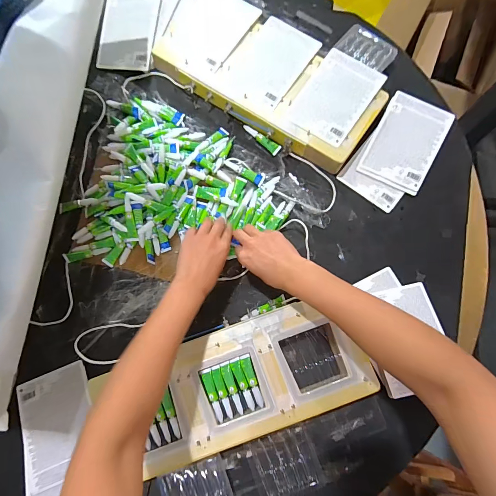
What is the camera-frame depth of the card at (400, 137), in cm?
54.7
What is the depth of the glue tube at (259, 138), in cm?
56.0
